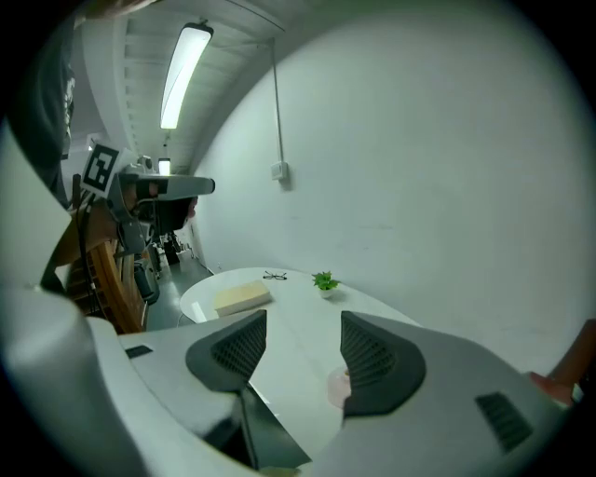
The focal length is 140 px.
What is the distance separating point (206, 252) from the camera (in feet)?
8.15

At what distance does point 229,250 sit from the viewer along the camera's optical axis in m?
1.52

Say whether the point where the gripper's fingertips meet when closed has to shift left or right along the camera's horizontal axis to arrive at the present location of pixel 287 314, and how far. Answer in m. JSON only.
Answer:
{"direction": "left", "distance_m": 0.033}

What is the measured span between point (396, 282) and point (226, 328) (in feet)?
1.93

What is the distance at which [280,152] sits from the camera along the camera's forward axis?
70.5 cm

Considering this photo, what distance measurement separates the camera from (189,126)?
138.8cm

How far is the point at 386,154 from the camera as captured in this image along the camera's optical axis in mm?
399

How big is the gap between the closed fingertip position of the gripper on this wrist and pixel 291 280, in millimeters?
624

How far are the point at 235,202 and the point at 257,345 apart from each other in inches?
50.75

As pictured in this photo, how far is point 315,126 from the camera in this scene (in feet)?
1.79

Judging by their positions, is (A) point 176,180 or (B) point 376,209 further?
(B) point 376,209

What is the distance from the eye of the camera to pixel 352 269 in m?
0.58

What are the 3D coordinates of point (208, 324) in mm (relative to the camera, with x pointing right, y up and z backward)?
(-56, -53, -71)

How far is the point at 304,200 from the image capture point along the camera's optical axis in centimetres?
68.1

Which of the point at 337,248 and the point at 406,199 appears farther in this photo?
the point at 337,248

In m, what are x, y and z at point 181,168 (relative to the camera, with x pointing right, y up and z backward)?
(-2.777, 1.678, -2.538)

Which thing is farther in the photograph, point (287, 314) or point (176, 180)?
point (287, 314)

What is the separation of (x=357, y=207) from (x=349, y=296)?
35.2 cm

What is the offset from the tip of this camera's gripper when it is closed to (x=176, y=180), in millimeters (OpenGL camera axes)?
(-134, 121, -19)

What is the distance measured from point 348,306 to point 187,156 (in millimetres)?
3552

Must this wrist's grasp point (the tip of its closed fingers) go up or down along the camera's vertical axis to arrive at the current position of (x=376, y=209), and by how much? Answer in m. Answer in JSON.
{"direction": "up", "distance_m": 0.163}

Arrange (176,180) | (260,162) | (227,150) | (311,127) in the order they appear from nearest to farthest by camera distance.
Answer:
(176,180) → (311,127) → (260,162) → (227,150)

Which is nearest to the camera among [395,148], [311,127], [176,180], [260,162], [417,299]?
[176,180]

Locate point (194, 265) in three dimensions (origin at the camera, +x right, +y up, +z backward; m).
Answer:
(-3.026, -0.753, -3.495)

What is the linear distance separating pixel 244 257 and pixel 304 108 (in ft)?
4.04

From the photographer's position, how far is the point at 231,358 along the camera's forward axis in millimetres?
62

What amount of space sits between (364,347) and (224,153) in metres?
1.64
